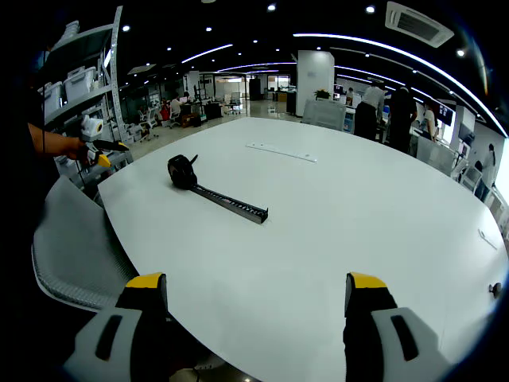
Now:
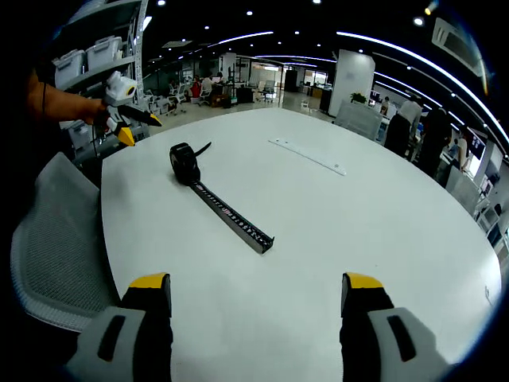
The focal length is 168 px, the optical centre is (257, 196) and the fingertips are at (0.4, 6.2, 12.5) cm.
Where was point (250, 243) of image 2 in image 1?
[249, 217]
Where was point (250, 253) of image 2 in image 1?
[250, 225]
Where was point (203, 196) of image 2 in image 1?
[204, 194]
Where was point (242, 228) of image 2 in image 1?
[242, 208]
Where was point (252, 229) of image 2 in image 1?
[249, 208]
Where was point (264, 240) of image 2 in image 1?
[261, 212]
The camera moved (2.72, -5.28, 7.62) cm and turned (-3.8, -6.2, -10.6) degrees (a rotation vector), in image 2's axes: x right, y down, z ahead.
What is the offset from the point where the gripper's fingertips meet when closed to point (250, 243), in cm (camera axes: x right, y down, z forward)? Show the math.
In image 1: (249, 217)
Lens distortion: small
With the camera's turn undone = (249, 217) rotated by (3.8, 6.2, 10.6) degrees = (264, 206)
Parallax in y = 206 - 243 = -37 px
Pixels from centre = 206 - 196 = 10 px
Depth = (focal length * move down - pixels from centre * move ahead) / parallax = (168 * (-5.28) - 10 * 7.62) / (-37) = (-887.04 - 76.2) / (-37) = -963.24 / (-37) = 26.0 cm
Right of the camera ~ -1.2 cm
Down from the camera ~ 7.4 cm
Offset = (right, down, depth) - fingertips = (-1.2, 7.4, 26.0) - (0.4, 6.2, 12.5) = (-1.6, 1.2, 13.5) cm
Between the fingers? no
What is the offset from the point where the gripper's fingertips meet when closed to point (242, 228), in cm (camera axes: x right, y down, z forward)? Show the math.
In image 1: (242, 208)
Lens distortion: small
With the camera's turn undone = (242, 208) rotated by (3.8, 6.2, 10.6) degrees = (259, 196)
Parallax in y = 196 - 228 = -32 px
Pixels from centre = 196 - 196 = 0 px
Depth = (focal length * move down - pixels from centre * move ahead) / parallax = (168 * (-5.28) - 0 * 7.62) / (-32) = (-887.04 - 0) / (-32) = -887.04 / (-32) = 27.7 cm
Right of the camera = (x - centre x) * depth / focal length = (242 - 257) * 27.7 / 168 = -2.5 cm
Down from the camera = (y - centre y) * depth / focal length = (228 - 196) * 27.7 / 168 = 5.3 cm
Offset = (right, down, depth) - fingertips = (-2.5, 5.3, 27.7) - (0.4, 6.2, 12.5) = (-2.9, -0.9, 15.2) cm
Between the fingers? no
